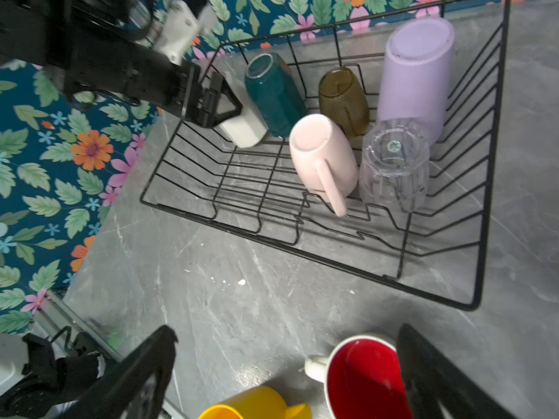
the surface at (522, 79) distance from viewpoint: 0.316 m
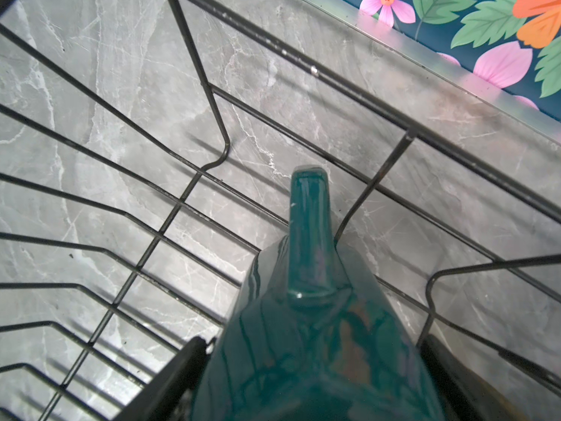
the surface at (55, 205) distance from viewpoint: 0.218 m
